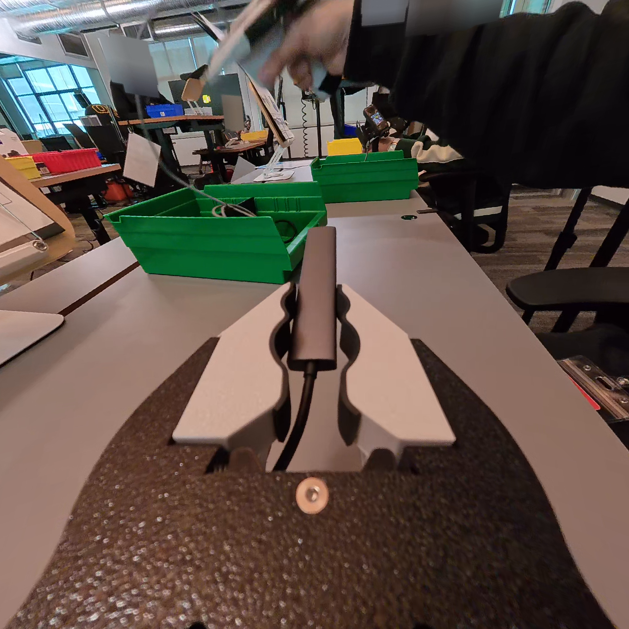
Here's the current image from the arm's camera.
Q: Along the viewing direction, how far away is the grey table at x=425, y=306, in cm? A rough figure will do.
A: Approximately 32 cm.
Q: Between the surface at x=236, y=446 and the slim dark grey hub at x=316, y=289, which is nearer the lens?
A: The surface at x=236, y=446 is closer to the camera.
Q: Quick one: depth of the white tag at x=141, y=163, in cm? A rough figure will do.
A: Roughly 284 cm from the viewpoint.
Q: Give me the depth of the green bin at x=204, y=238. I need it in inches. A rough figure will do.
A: Around 15 in.
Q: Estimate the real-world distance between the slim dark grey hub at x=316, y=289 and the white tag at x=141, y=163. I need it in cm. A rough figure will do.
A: Somewhere around 365 cm.
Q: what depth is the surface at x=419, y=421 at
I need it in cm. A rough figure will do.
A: Estimated at 7 cm.
